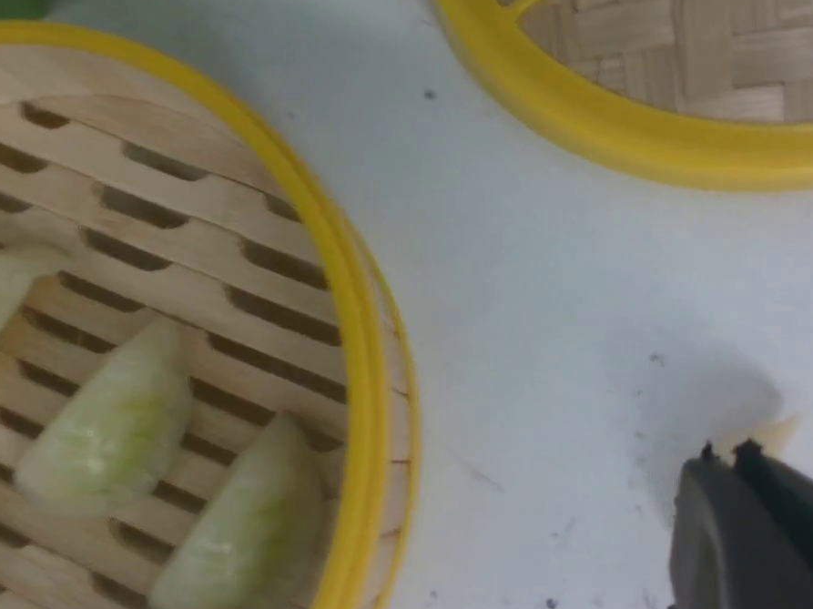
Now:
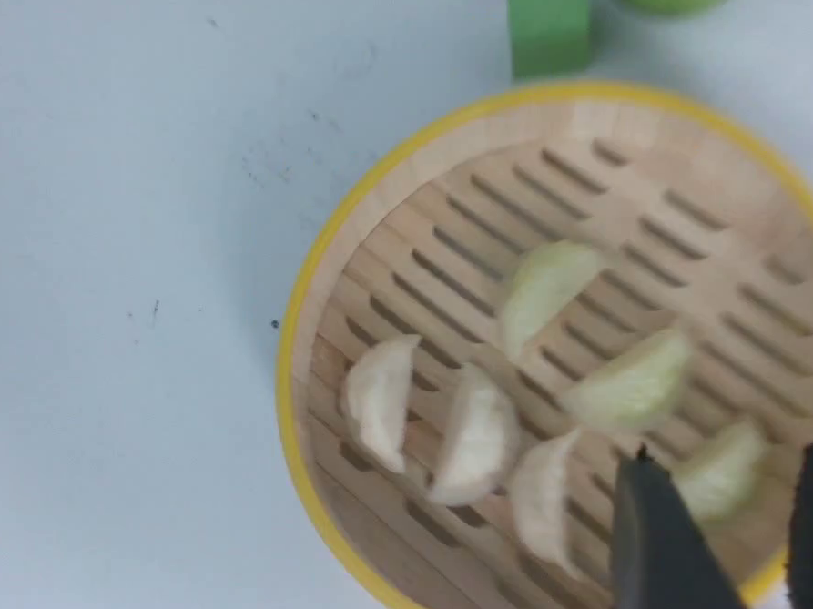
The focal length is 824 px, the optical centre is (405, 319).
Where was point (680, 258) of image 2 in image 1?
[155, 230]
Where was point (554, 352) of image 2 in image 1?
[14, 410]
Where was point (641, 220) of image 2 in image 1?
[98, 191]
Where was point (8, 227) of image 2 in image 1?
out of view
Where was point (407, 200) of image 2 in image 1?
out of view
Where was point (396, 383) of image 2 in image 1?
out of view
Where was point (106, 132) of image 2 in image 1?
out of view
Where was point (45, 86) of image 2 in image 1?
out of view
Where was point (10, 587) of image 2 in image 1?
out of view
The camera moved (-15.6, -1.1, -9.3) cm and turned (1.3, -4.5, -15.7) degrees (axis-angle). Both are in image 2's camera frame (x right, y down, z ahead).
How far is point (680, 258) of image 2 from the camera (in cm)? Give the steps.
In image 1: (155, 230)
Lens distortion: small
Corrected for the turn = (155, 230) rotated by (-1.3, 4.5, 15.7) degrees = (254, 196)
Disparity in x = 254 - 680 = -426 px
Pixels from centre = 254 - 405 = -151 px
Depth = (focal length * move right - pixels from centre * move ahead) / disparity = (824 * (-15.6) - (-151) * (-9.3)) / (-426) = (-12854.4 - 1404.3) / (-426) = -14258.7 / (-426) = 33.5 cm
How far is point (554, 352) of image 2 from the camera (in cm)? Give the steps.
In image 1: (14, 410)
Lens distortion: small
Corrected for the turn = (14, 410) rotated by (-1.3, 4.5, 15.7) degrees = (77, 328)
Disparity in x = 77 - 554 = -477 px
Pixels from centre = 77 - 405 = -328 px
Depth = (focal length * move right - pixels from centre * move ahead) / disparity = (824 * (-15.6) - (-328) * (-9.3)) / (-477) = (-12854.4 - 3050.4) / (-477) = -15904.8 / (-477) = 33.3 cm
